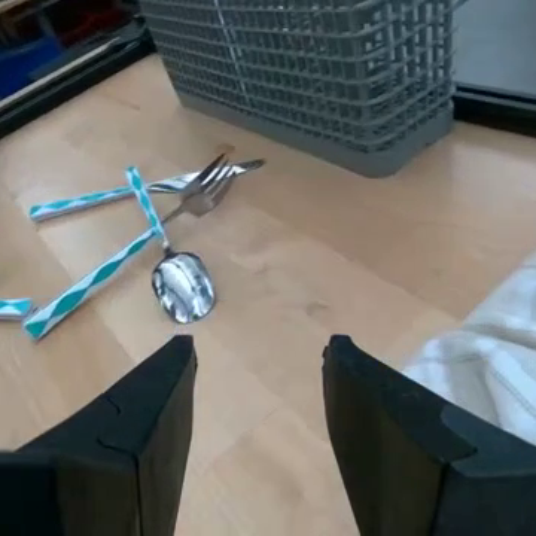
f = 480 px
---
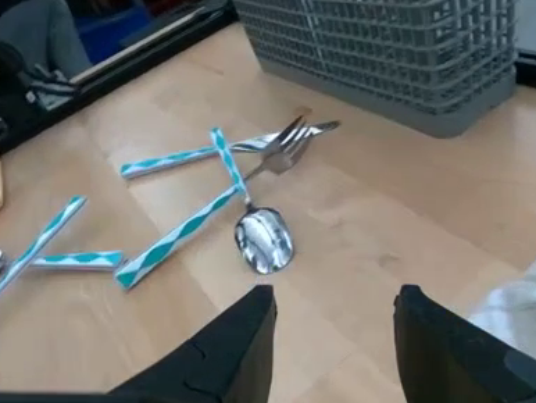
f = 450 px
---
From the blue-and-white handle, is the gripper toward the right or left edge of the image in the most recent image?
Right
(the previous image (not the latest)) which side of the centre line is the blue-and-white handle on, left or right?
Left
